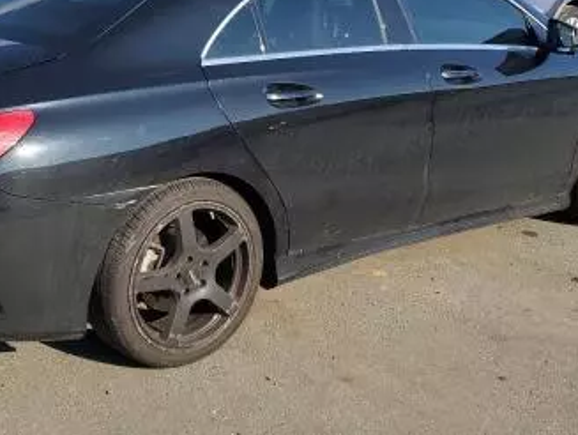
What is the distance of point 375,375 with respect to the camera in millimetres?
3796

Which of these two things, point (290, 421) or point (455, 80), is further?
point (455, 80)

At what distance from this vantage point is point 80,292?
132 inches

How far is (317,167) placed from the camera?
3.93 meters

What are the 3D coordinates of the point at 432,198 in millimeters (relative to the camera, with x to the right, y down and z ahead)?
(641, -85, 4464)

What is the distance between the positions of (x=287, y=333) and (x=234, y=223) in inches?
24.0

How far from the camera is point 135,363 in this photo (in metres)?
3.67

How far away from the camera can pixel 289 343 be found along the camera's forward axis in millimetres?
3993

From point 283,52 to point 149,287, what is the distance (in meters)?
1.09

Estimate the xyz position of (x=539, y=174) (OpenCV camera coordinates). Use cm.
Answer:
(126, -22, 503)

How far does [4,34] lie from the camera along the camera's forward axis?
361cm

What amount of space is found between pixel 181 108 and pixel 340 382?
1180 mm

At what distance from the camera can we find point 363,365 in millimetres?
3872

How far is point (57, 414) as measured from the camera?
3.34 m

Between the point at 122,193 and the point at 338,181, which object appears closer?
the point at 122,193

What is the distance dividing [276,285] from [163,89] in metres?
1.00

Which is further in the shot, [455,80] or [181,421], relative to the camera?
[455,80]

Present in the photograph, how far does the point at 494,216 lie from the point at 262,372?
166cm

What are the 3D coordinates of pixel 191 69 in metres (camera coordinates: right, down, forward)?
(-0.36, -0.54, 3.56)

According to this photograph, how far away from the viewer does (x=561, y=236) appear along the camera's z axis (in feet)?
18.0

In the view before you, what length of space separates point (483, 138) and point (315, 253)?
1081mm
